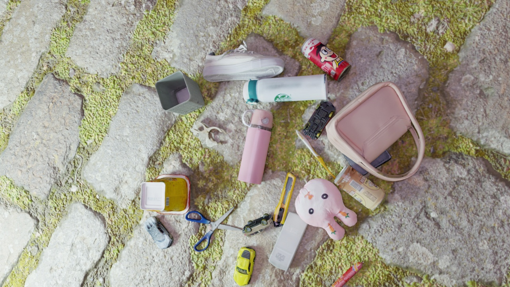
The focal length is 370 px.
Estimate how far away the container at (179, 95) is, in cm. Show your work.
Opposite edges: (171, 74), (188, 113)
True span ≈ 12.1 cm
Apparent span = √((188 - 171)² + (113 - 74)²) = 43 px
Distance from the camera = focal length · true span / apparent span = 370 · 12.1 / 43 = 104.1 cm
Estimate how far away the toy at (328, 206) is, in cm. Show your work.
Opposite edges: (306, 182), (353, 225)
True span ≈ 16.3 cm
Apparent span = √((353 - 306)² + (225 - 182)²) = 64 px
Distance from the camera = focal length · true span / apparent span = 370 · 16.3 / 64 = 94.2 cm
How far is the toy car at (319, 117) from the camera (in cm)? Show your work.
Opposite edges: (331, 102), (309, 137)
True span ≈ 10.8 cm
Apparent span = √((331 - 309)² + (137 - 102)²) = 41 px
Distance from the camera = focal length · true span / apparent span = 370 · 10.8 / 41 = 97.5 cm
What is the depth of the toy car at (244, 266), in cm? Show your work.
Opposite edges: (248, 247), (240, 286)
True span ≈ 10.6 cm
Apparent span = √((248 - 240)² + (286 - 247)²) = 40 px
Distance from the camera = focal length · true span / apparent span = 370 · 10.6 / 40 = 98.0 cm
